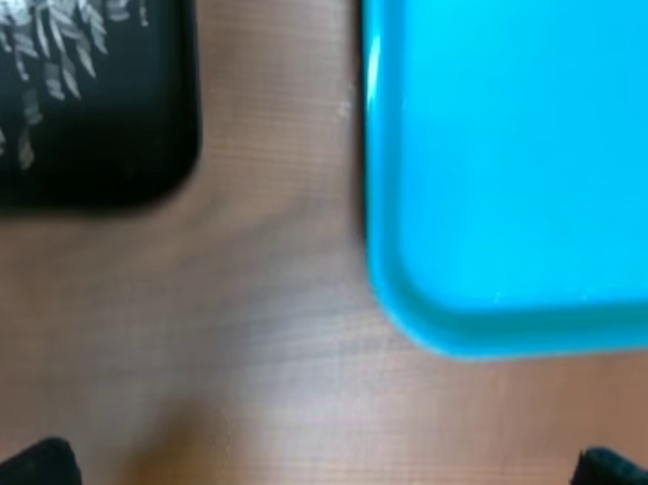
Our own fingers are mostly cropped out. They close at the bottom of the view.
In gripper terms, how much left/right and up/down until the tool tip points at the black tray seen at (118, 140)?
=> 0.072 m to the left and 0.020 m up should do it.
How far is it, along the gripper's heading, from the fingertips to the black tray?
=> About 0.130 m, forward only.
